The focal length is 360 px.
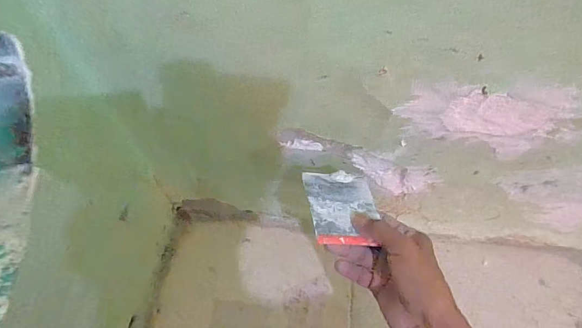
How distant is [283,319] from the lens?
0.590 meters

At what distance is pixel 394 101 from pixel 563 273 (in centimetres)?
50.6

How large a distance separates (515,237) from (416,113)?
432 millimetres

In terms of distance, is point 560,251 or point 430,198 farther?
point 560,251

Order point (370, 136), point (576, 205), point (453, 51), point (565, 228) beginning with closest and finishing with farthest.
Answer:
point (453, 51) < point (370, 136) < point (576, 205) < point (565, 228)

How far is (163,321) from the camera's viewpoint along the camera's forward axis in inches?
23.02

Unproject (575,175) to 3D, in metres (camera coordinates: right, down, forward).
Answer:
(0.347, 0.014, 0.430)

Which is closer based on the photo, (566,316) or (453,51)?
(453,51)

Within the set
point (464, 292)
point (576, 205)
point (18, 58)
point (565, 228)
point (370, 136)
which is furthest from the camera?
point (464, 292)

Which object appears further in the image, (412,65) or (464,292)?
(464,292)

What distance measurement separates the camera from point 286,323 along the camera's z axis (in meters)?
0.586

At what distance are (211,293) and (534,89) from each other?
0.540 metres

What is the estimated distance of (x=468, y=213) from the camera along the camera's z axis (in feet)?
1.856

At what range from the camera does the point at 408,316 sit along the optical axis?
31.3cm

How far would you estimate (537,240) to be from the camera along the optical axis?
0.627 metres

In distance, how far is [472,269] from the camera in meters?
0.631

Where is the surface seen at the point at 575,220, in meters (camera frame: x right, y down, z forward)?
(0.431, 0.085, 0.536)

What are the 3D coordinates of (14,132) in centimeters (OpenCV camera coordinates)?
(-7.5, -0.9, 9.9)

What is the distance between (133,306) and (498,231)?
0.610 metres

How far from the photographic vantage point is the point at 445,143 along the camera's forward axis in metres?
0.403

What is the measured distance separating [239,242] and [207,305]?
0.111m

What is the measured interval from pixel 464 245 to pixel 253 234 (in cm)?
38.4

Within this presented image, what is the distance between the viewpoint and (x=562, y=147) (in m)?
0.380
